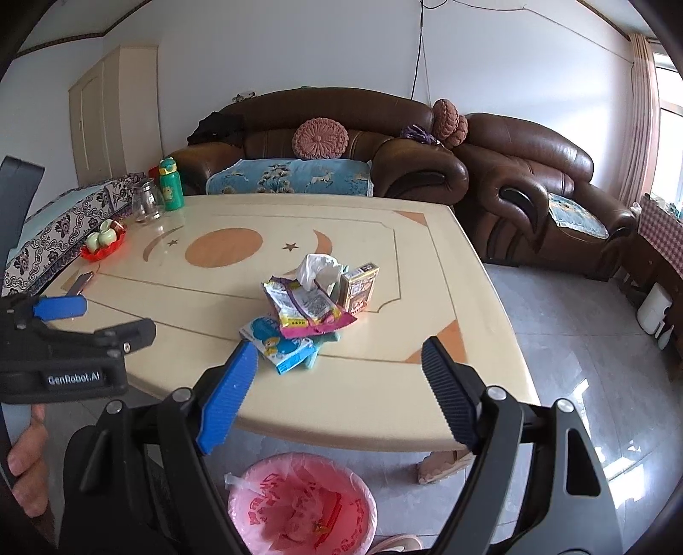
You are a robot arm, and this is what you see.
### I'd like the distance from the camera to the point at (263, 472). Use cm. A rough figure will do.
Its depth is about 38 centimeters.

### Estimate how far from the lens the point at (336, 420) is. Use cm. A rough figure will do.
28 centimeters, roughly.

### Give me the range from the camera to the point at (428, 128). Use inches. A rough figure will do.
Approximately 60 inches.

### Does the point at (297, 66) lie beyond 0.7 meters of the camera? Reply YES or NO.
YES.

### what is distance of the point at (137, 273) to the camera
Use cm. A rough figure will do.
The camera is 51 centimeters from the point at (137, 273).

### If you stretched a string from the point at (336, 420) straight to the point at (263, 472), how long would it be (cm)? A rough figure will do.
Straight line: 26 centimeters.

